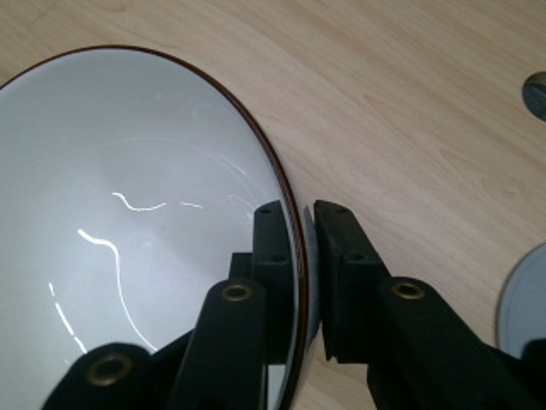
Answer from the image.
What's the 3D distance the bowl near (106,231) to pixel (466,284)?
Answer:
9.7 inches
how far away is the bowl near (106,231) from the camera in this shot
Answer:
6.8 inches
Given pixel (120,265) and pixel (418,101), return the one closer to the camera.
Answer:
Pixel (120,265)
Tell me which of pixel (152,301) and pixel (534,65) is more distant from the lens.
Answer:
Pixel (534,65)
